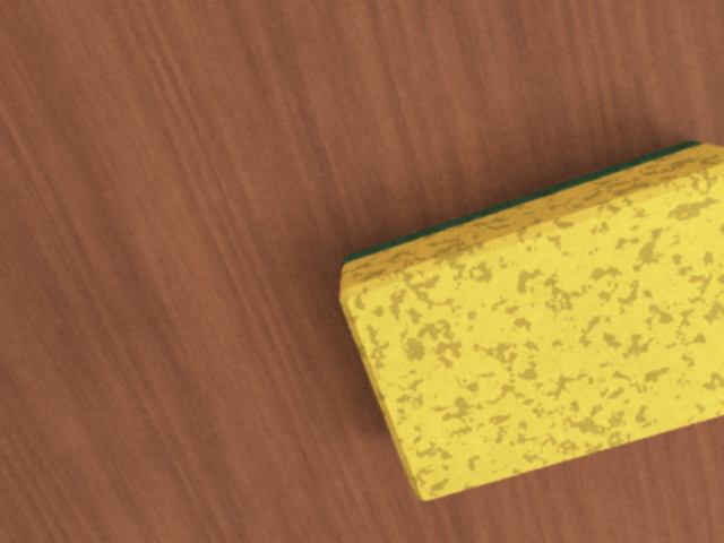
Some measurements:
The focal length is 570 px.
Query: Say how much deeper the spot at pixel (543, 516) sits than the sponge near (548, 321).
Result: Approx. 0.058 meters.
Query: Say how much deeper the spot at pixel (251, 451) sits than the spot at pixel (465, 330).
Result: Approx. 0.047 meters.
Query: Say how much deeper the spot at pixel (130, 473) sits than the spot at pixel (381, 334).
Result: Approx. 0.049 meters.
Query: What is the distance between the sponge near (548, 321) and the spot at pixel (130, 473), measured point to point?
Result: Approx. 0.144 meters.
Query: Tell me the distance from the camera to the spot at pixel (48, 264).
Result: Approx. 0.167 meters.
